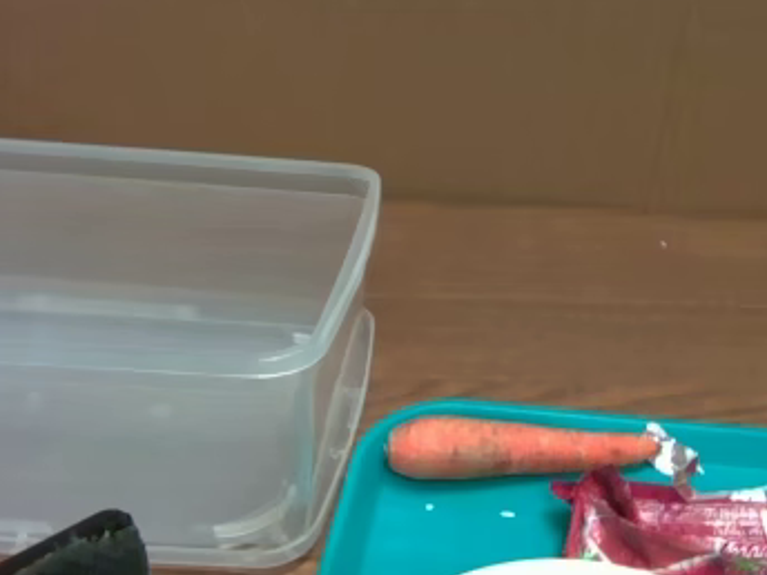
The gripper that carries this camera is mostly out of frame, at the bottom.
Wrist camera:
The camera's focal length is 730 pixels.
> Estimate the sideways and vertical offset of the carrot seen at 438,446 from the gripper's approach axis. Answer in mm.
left 24; down 129
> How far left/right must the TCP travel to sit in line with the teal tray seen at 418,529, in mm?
left 31
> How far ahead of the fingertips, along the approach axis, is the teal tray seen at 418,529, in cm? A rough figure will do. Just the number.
16
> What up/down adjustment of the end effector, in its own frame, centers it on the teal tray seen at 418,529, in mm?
down 152
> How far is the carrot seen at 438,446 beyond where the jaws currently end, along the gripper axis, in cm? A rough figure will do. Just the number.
19
